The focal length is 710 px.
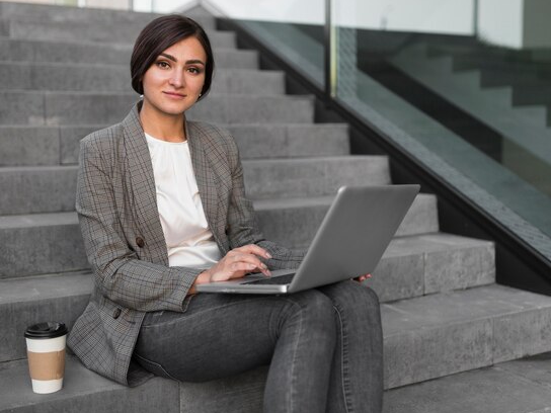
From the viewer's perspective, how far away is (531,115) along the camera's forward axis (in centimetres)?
283

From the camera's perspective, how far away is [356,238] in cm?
158

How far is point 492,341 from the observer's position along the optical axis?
8.12 feet

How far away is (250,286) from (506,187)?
1722 mm

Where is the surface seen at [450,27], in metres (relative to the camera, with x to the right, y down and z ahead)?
(0.78, -0.80, 3.17)

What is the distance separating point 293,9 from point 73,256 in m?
2.35

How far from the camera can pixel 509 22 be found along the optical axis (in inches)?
114

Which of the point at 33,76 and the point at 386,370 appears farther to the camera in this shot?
the point at 33,76

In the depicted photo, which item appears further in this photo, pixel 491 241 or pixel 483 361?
pixel 491 241

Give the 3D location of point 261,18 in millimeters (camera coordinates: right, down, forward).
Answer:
(-86, -1185, 4504)

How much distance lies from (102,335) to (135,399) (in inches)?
7.2

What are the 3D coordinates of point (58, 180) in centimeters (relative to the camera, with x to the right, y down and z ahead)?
(-80, -10, 265)

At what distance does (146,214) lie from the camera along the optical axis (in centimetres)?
185

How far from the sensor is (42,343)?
162cm

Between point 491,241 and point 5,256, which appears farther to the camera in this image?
point 491,241

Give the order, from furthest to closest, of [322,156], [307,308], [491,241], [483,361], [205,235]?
[322,156] → [491,241] → [483,361] → [205,235] → [307,308]

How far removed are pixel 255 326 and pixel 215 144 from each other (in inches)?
25.8

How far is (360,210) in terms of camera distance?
1.50m

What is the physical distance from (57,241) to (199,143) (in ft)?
2.13

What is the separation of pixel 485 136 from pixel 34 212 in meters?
1.84

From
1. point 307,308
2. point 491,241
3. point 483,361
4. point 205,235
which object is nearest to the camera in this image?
point 307,308

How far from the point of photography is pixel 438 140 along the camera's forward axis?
323 cm

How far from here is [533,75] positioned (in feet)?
9.23
